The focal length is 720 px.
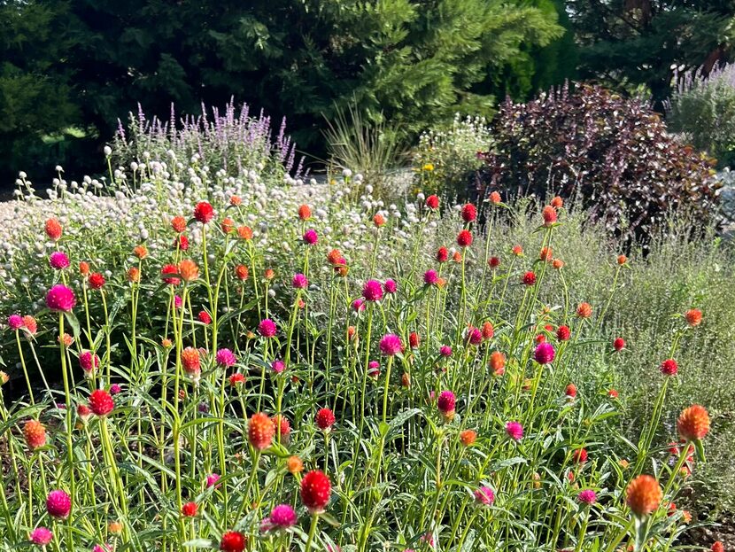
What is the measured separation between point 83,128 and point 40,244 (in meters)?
7.35

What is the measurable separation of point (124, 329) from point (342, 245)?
1145 millimetres

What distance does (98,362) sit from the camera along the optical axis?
184cm

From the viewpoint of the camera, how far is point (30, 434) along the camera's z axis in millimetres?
1259

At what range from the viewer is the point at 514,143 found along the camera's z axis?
5664mm

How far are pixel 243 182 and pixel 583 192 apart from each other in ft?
8.10

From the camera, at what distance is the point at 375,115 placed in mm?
9102

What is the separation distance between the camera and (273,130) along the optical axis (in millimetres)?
9516

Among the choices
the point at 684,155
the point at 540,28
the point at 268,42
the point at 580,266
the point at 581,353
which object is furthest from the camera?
the point at 540,28

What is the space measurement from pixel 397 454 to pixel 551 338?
0.56 meters

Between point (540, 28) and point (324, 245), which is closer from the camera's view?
point (324, 245)

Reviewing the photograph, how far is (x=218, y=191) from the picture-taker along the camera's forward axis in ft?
12.9

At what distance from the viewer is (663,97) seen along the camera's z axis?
13.8 m

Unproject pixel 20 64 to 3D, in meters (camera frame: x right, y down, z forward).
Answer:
(-4.41, -2.69, 9.19)

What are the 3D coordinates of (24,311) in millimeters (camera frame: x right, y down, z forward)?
(-1630, 168, 3428)

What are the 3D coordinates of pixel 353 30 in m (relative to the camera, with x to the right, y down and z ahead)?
(-0.17, -3.10, 9.11)

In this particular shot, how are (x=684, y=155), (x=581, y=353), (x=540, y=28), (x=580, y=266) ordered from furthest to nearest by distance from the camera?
(x=540, y=28) → (x=684, y=155) → (x=580, y=266) → (x=581, y=353)

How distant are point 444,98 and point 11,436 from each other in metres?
8.87

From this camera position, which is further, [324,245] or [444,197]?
[444,197]

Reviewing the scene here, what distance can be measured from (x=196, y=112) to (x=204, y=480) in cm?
840

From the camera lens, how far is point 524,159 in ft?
18.3

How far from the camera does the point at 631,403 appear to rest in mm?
2688

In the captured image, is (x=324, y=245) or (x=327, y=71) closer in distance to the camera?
(x=324, y=245)
